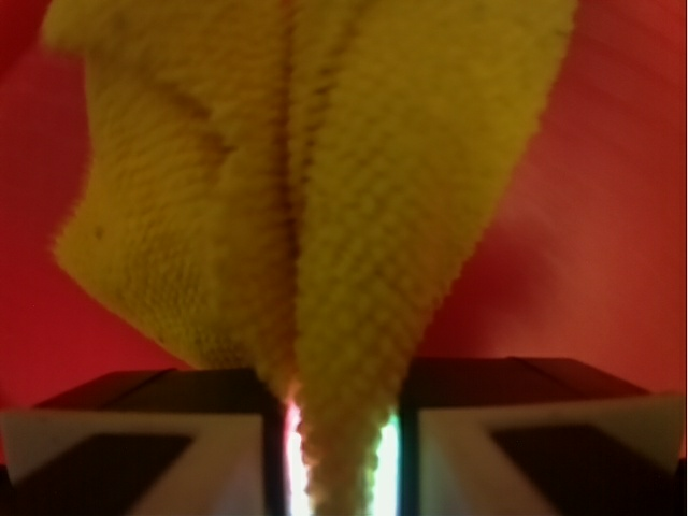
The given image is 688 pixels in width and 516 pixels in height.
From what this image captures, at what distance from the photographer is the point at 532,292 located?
8.5 centimetres

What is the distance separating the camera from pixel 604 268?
82 millimetres

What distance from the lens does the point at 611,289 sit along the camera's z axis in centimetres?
8.3

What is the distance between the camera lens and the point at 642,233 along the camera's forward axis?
0.260 ft

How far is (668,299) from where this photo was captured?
81 millimetres

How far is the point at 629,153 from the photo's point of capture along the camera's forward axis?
0.076 meters

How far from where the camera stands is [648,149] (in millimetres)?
75

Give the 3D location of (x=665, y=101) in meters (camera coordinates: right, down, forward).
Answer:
(0.078, -0.037, 0.071)

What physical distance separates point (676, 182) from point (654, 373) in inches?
1.97

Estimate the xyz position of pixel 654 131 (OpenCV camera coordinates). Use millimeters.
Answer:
(76, -30, 74)

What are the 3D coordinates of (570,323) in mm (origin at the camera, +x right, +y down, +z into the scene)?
(61, 15, 86)

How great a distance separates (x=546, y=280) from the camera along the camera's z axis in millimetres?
84

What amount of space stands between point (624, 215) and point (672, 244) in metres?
0.016

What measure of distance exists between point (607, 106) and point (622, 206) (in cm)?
2.3

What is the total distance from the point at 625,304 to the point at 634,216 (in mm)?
22

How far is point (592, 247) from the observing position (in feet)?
0.267
